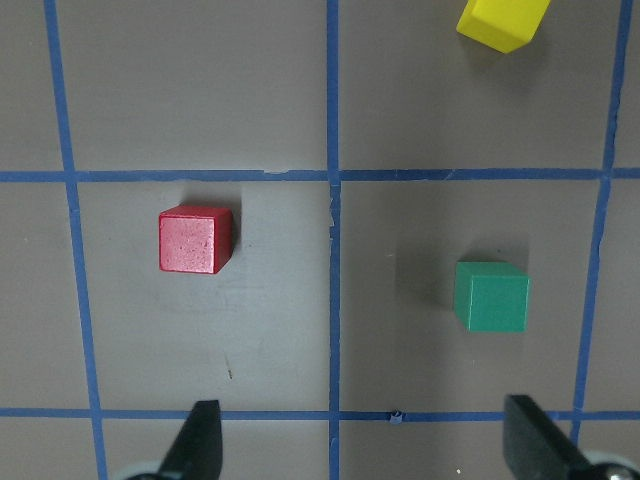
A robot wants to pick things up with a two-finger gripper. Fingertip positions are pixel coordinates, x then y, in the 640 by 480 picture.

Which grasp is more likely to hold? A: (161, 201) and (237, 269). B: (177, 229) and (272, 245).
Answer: A

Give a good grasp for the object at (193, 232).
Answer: [[195, 279], [202, 192]]

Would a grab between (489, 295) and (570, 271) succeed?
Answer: No

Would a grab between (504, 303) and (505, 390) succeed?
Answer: No

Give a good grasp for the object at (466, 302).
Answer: [[447, 317], [527, 269]]

